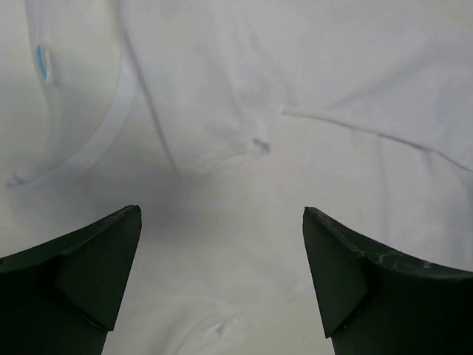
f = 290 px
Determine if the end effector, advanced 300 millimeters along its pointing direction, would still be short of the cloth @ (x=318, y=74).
No
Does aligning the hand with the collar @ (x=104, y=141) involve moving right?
No
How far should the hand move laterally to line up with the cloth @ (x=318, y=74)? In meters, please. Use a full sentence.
The horizontal offset in the image from the tool tip to the cloth @ (x=318, y=74) is 0.083 meters right.
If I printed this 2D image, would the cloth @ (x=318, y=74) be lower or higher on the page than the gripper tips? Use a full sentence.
The cloth @ (x=318, y=74) is higher in the 2D image.
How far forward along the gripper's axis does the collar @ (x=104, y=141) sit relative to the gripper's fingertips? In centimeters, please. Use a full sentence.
Counting only the direction the gripper points, the collar @ (x=104, y=141) is ahead of the jaw tips by 8.4 centimeters.
